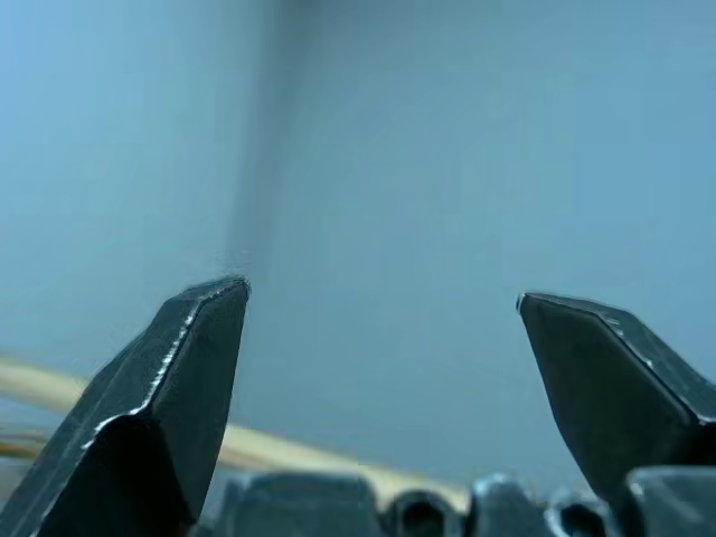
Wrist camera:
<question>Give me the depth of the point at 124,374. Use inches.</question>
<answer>2.4 in.</answer>
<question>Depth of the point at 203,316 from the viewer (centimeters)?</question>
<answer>7.3 cm.</answer>
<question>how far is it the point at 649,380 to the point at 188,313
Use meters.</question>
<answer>0.071 m.</answer>
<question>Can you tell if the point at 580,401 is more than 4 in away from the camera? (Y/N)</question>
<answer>N.</answer>
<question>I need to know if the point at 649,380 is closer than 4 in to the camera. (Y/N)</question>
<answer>Y.</answer>
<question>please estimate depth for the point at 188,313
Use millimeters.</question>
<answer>73 mm.</answer>
